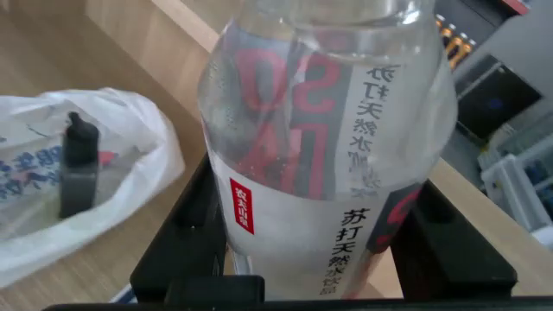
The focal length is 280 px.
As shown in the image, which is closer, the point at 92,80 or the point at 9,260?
the point at 9,260

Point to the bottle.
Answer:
[328, 130]

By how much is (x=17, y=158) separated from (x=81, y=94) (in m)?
0.116

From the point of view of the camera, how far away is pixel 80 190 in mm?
326

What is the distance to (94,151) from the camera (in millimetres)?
315

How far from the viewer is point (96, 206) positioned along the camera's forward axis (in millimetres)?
381

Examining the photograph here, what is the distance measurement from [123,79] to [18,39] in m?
0.175

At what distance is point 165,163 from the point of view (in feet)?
1.267

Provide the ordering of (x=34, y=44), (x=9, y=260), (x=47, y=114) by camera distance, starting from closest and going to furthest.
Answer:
1. (x=9, y=260)
2. (x=47, y=114)
3. (x=34, y=44)

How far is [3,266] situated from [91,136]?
0.139 meters

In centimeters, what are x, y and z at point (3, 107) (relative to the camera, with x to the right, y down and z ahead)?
(-36.4, -6.3, 37.0)

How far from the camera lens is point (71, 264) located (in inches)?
13.26

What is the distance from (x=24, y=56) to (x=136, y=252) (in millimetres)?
408

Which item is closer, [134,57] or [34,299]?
[34,299]

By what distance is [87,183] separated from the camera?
321 mm

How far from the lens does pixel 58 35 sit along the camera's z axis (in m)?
0.559

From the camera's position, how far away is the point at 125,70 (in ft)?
1.957

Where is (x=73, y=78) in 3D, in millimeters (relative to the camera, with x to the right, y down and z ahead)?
(-375, -141, 511)
